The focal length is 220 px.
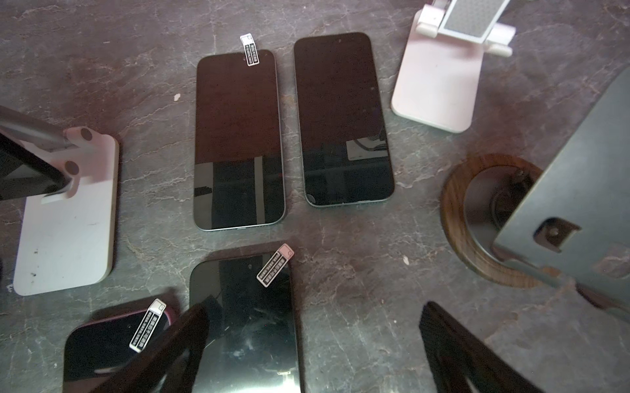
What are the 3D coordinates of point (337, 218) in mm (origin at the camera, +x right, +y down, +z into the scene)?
(20, 20, 172)

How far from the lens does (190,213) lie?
0.175 meters

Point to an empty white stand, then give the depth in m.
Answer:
(440,78), 0.191 m

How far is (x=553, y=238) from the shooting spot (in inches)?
4.49

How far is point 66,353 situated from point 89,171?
4.72 inches

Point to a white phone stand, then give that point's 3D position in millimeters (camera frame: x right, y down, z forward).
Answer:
(65, 221), at (-185, 22, 166)

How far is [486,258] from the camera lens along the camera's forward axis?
154 mm

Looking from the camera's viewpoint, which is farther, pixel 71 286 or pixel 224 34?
pixel 224 34

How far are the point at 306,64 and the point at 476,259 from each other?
0.645 ft

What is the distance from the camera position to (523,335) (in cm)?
15.1

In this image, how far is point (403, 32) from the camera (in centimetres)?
21.3

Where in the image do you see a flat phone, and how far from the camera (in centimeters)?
[245,323], 14.9 centimeters

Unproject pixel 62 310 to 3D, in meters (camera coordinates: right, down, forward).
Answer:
(-0.179, 0.081, 0.160)

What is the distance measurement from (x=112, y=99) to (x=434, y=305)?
28.2cm

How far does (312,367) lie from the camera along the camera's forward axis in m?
0.149

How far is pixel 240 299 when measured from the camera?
153 mm

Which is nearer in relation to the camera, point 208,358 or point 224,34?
point 208,358

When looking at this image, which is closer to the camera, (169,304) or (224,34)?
(169,304)

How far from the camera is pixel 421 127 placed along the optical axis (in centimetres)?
18.9

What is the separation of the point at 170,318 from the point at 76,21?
0.290 metres
